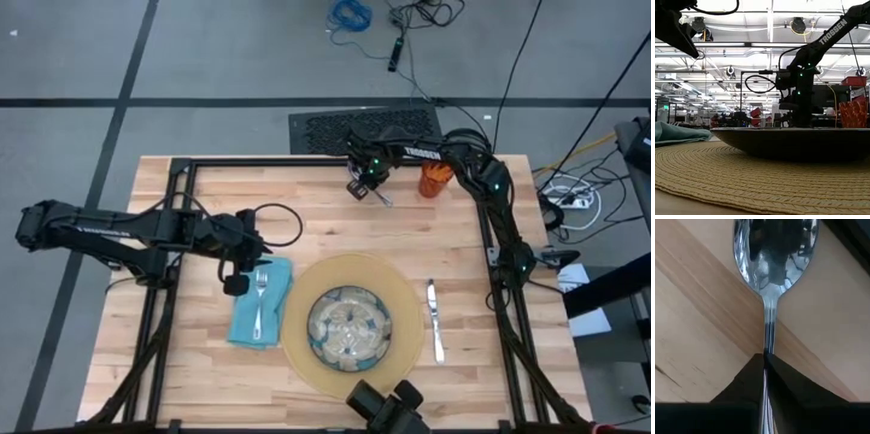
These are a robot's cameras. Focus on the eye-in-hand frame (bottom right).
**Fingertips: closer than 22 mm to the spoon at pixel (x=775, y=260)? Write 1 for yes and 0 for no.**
0

